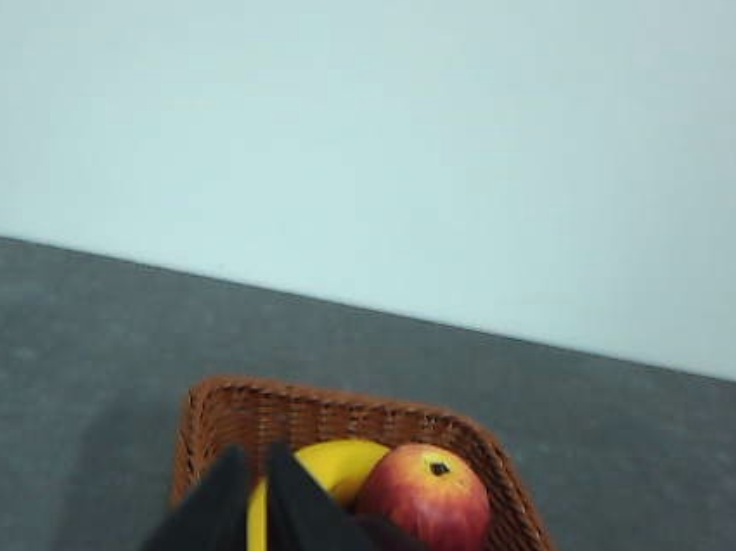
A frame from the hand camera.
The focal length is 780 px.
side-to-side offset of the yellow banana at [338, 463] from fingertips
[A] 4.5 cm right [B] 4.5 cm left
[A] 4.5 cm right
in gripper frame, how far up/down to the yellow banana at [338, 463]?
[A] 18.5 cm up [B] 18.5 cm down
[B] 18.5 cm down
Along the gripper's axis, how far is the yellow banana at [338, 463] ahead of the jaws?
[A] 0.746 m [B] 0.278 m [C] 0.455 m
[B] 0.278 m
